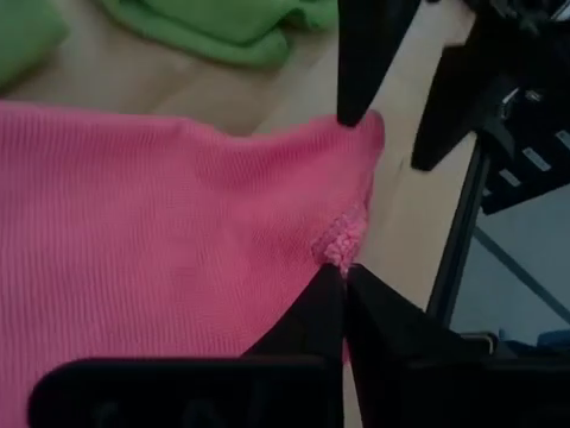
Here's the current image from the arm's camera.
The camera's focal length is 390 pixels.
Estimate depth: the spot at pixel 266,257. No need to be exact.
around 17 centimeters
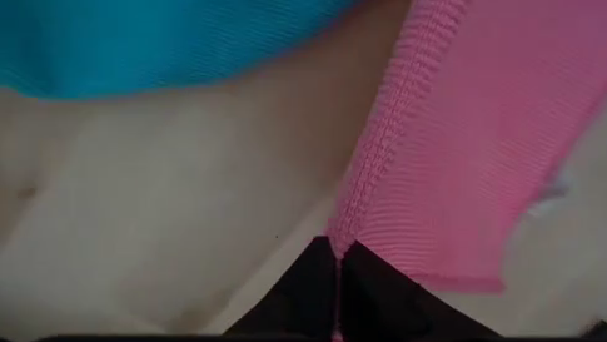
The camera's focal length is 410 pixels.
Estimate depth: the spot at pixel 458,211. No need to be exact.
around 17 centimeters
